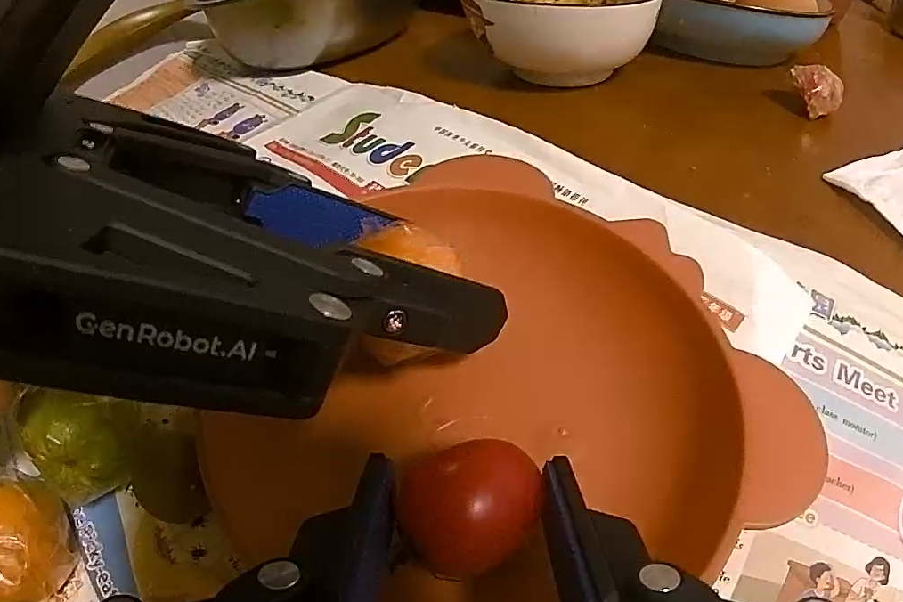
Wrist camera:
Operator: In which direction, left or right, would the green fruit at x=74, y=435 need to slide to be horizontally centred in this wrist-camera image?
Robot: right
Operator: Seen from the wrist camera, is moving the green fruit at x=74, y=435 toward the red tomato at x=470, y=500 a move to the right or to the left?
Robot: right
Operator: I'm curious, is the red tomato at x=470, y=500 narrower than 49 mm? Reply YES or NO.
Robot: YES
